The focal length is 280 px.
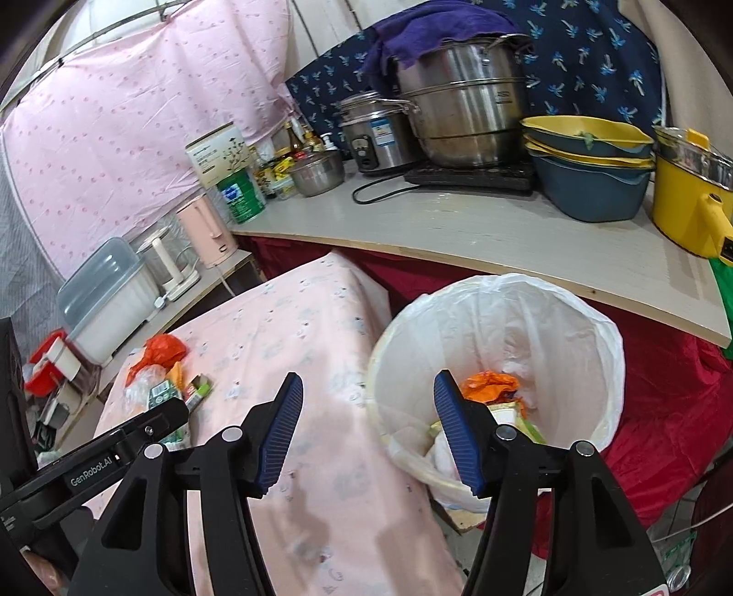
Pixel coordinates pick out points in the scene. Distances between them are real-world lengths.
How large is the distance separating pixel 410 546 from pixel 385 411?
0.431 feet

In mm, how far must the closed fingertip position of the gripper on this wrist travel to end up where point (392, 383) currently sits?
174

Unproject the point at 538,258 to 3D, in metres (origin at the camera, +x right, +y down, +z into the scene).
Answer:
(0.210, -0.061, 0.302)

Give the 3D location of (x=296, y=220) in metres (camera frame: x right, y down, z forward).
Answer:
(-0.188, -0.229, 0.704)

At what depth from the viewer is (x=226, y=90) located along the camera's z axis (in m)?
0.829

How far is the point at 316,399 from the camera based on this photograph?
0.955 feet

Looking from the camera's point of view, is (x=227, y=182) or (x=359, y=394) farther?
(x=227, y=182)

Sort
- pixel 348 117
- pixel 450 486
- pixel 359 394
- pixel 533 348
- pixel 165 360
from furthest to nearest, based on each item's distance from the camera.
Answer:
pixel 348 117, pixel 165 360, pixel 533 348, pixel 359 394, pixel 450 486

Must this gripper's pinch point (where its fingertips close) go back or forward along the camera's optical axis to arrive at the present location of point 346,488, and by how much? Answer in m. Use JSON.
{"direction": "forward", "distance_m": 0.076}

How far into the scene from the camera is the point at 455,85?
0.367 metres

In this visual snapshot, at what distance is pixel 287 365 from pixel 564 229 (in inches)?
16.95

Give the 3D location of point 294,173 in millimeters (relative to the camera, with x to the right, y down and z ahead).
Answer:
(-237, -429, 817)

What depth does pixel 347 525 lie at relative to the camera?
17.8 centimetres

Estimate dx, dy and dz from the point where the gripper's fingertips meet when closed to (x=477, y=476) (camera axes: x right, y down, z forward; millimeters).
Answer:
(28, 9, -66)

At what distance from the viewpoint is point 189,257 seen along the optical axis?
914mm

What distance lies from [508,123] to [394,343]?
45.5 cm

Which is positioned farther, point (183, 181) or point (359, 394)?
point (183, 181)

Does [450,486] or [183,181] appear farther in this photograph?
[183,181]

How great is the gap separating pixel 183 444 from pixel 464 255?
1.416ft

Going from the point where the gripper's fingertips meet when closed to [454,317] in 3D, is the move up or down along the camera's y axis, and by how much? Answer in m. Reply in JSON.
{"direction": "up", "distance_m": 0.026}

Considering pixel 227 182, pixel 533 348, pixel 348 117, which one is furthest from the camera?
pixel 227 182

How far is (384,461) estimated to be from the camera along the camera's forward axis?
21.6 centimetres

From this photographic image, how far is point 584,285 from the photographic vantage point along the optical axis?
0.245 metres

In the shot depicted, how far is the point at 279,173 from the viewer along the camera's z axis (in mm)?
1050

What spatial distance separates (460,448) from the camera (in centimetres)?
7.9

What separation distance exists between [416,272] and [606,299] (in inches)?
15.24

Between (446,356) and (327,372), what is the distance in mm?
168
